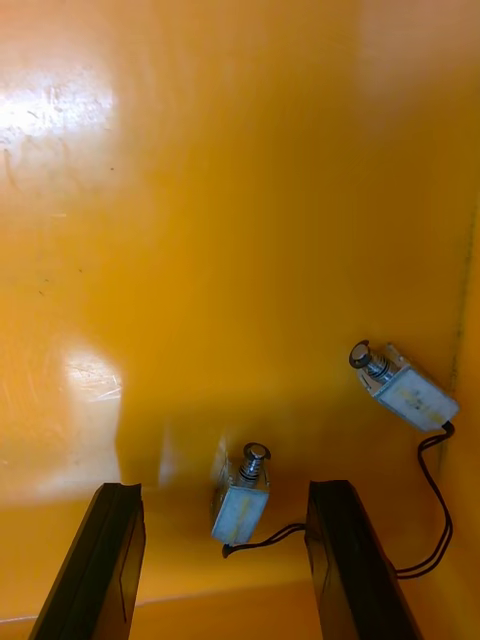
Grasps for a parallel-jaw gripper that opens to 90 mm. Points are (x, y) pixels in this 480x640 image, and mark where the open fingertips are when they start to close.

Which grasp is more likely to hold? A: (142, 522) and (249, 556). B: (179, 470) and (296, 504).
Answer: B

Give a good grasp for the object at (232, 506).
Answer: [[176, 480], [300, 498]]

